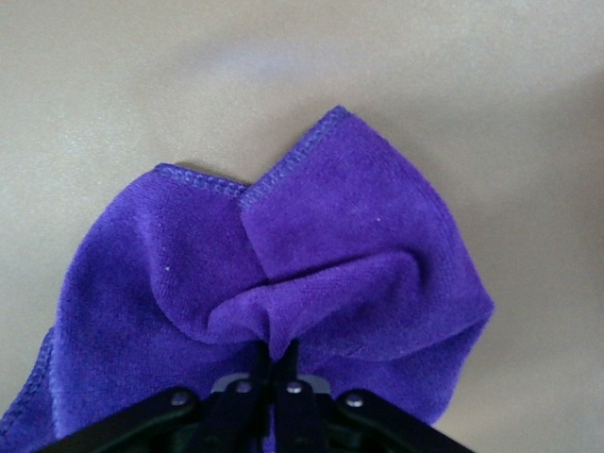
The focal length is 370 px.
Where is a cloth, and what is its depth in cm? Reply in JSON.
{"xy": [338, 254], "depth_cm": 14.3}
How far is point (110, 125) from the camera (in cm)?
14.7
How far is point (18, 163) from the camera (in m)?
0.150
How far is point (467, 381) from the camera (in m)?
0.175
